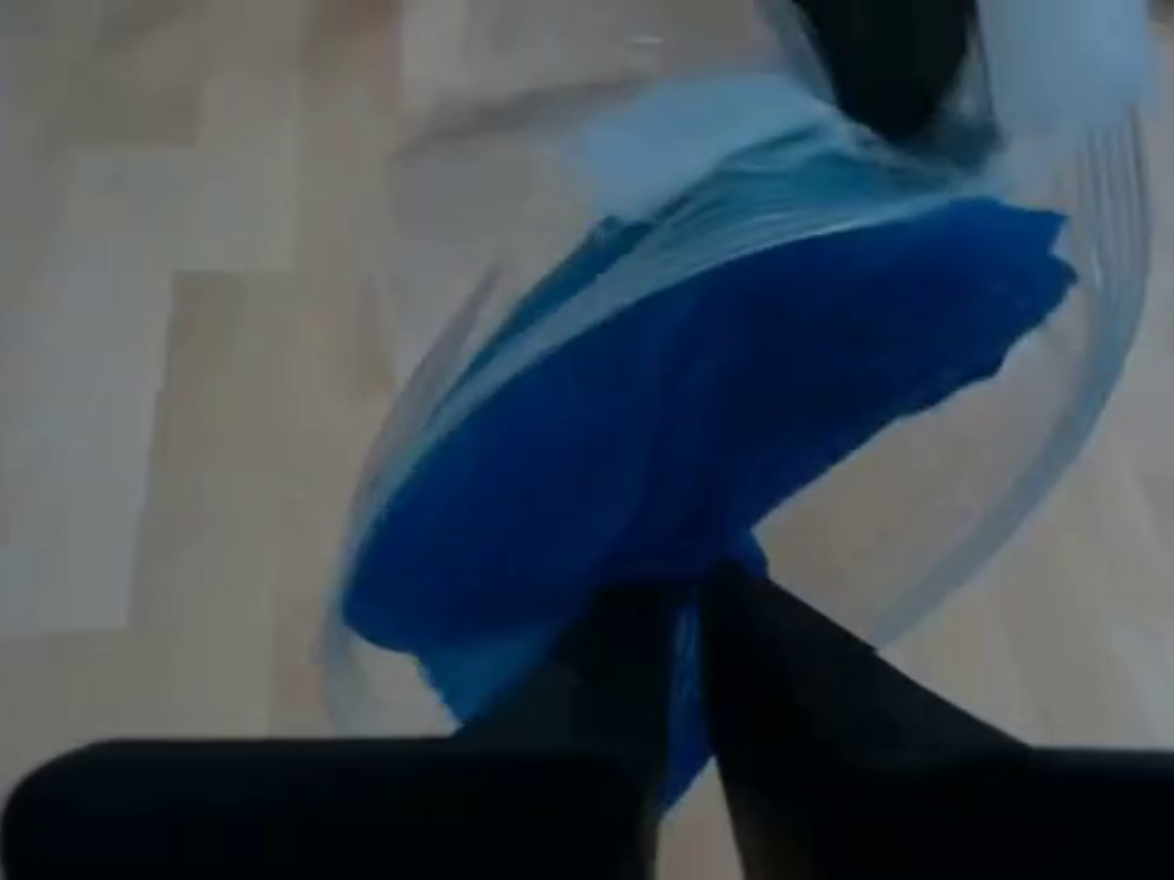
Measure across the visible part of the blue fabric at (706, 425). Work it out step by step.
True span ≈ 3.1 cm
Edges: (643, 304), (756, 521)
Apparent span = √((756 − 643)² + (521 − 304)²) = 245 px
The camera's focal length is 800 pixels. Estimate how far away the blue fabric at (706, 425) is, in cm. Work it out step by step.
Depth = focal length × true span ÷ apparent span = 800 × 3.1 ÷ 245 = 10.1 cm
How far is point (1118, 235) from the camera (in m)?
0.402
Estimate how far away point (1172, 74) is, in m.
0.473
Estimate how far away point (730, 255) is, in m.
0.093
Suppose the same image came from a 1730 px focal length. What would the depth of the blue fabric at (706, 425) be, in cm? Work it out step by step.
Depth = focal length × true span ÷ apparent span = 1730 × 3.1 ÷ 245 = 21.9 cm
